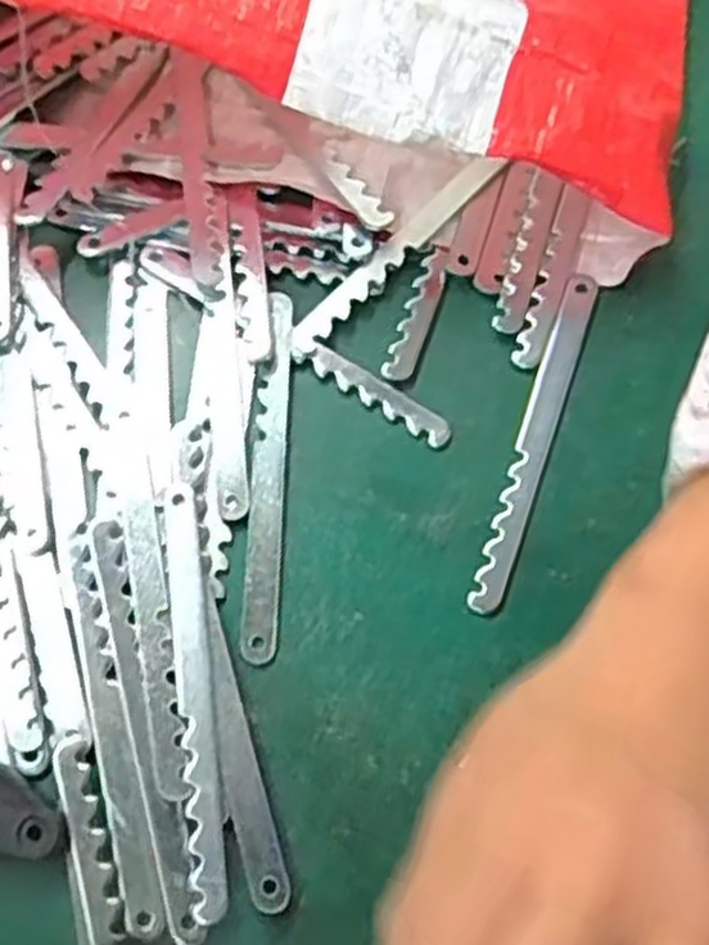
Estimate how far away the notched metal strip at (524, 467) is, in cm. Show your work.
Endpoints: (586, 278), (481, 615)
Real size ≈ 13.7 cm
Size in pixels = √((586 - 481)² + (615 - 278)²) = 353 px
Focal length ≈ 990 px
Depth = focal length · real size / size in pixels = 990 · 13.7 / 353 = 38.4 cm
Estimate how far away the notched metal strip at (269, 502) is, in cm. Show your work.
Endpoints: (278, 291), (258, 666)
Real size ≈ 14.4 cm
Size in pixels = √((278 - 258)² + (666 - 291)²) = 376 px
Depth = focal length · real size / size in pixels = 990 · 14.4 / 376 = 37.9 cm
